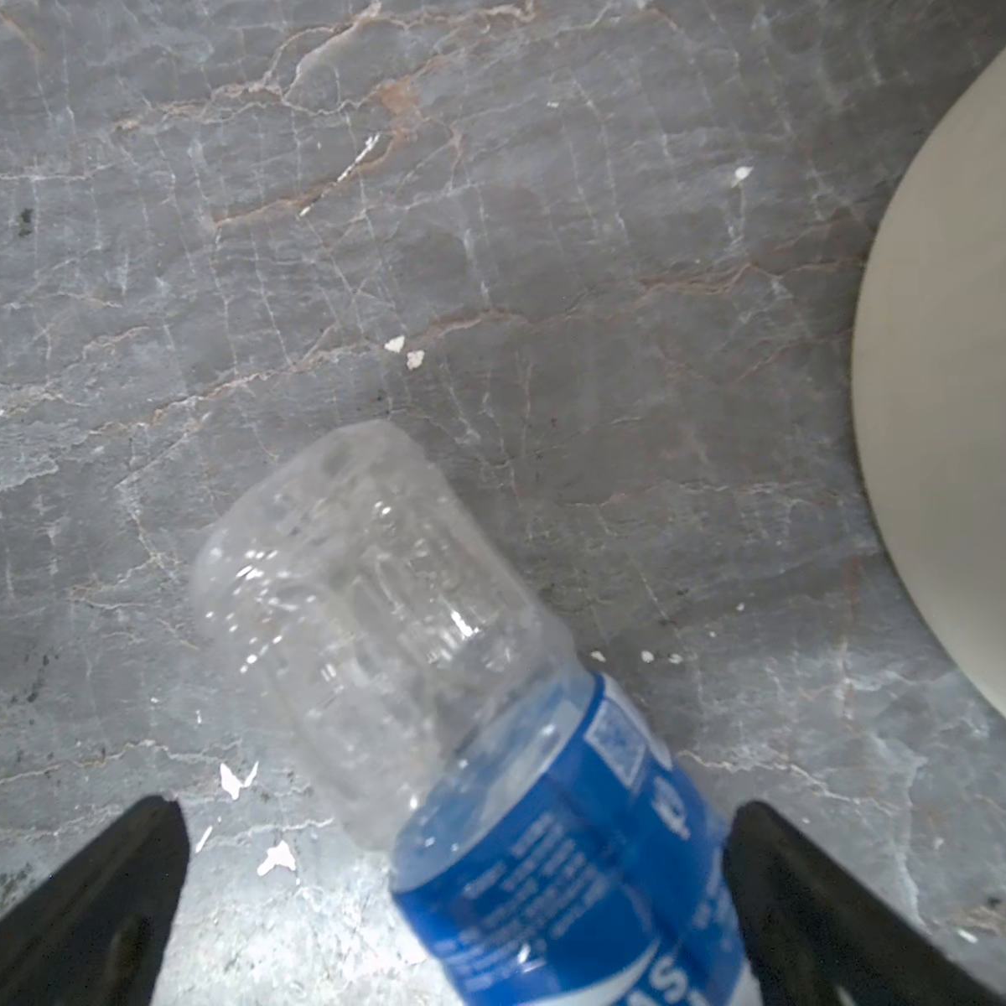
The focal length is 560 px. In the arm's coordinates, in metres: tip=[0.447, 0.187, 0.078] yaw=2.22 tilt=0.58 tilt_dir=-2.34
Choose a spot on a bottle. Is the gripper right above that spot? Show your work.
Bottle: at (381, 611)
Spot straight below the gripper: (472, 719)
Offset right in the image ≈ -0.027 m
Offset up in the image ≈ 0.028 m
Image right, in the arm's axes = (cos(yaw), sin(yaw)) = (cos(2.22), sin(2.22)) = (-0.605, 0.797)
Image up, in the arm's axes = (-sin(yaw), cos(yaw)) = (-0.797, -0.605)
Move = offset right × image right + offset up × image up = -0.027 × (-0.605, 0.797) + 0.028 × (-0.797, -0.605) = (-0.006, -0.038) m
Goal = tip + move = (0.447, 0.187) + (-0.006, -0.038) = (0.441, 0.149) m
Length of the move = √((-0.006)² + (-0.038)²) = 0.038 m
Lined up (within 0.02 m)? 0.038 ≥ 0.02, so no
